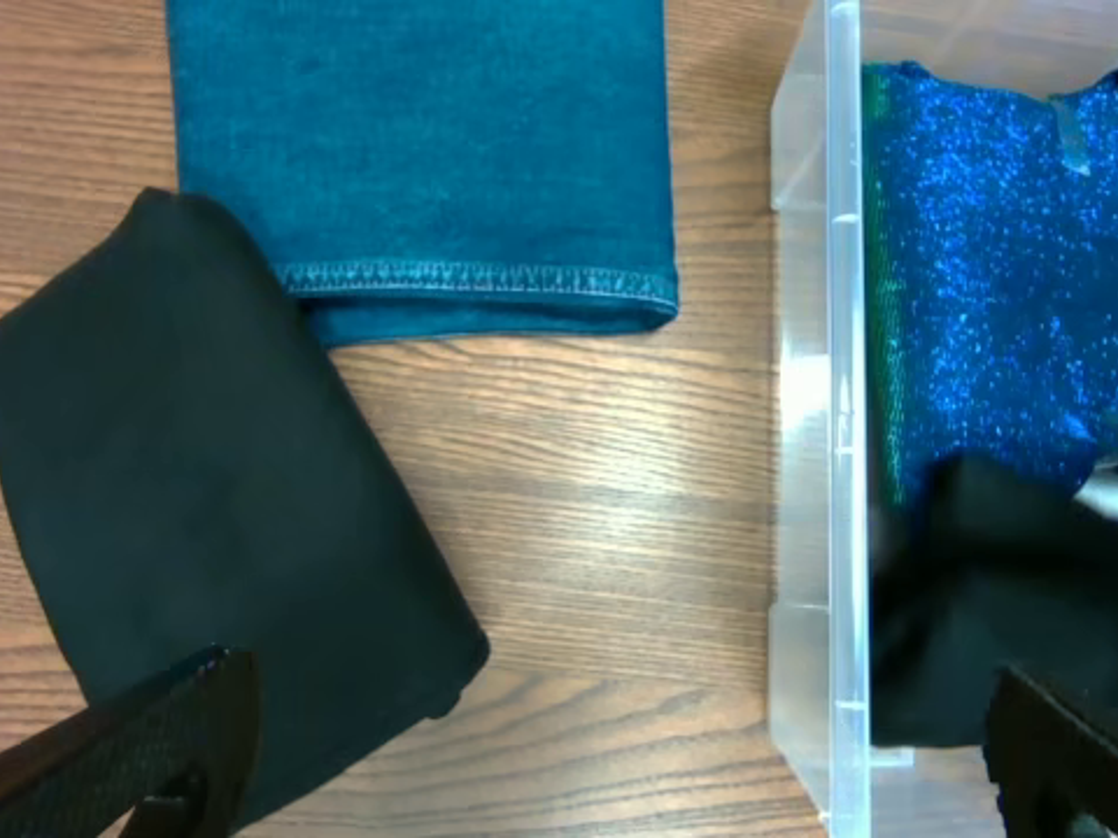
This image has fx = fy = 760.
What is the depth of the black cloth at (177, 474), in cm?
30.0
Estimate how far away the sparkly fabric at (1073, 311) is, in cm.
38.5
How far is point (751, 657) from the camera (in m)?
0.365
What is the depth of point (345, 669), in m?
0.303
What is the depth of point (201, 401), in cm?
29.3
